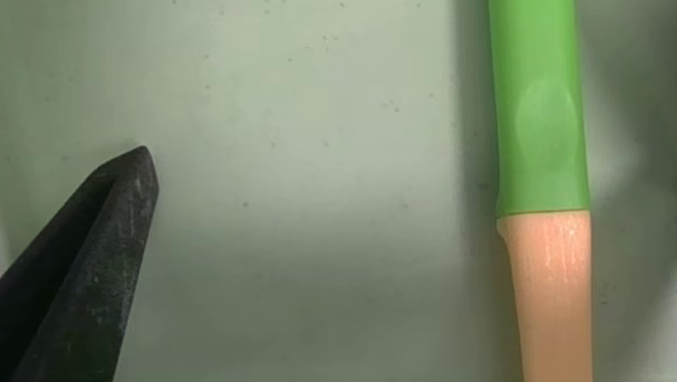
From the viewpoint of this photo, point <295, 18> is 12.9 centimeters away.
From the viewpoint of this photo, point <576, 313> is 11.6 centimeters away.
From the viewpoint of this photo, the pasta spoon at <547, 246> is 11.5 centimeters away.
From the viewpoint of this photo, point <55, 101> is 12.9 centimeters away.
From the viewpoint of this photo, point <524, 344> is 11.8 centimeters away.
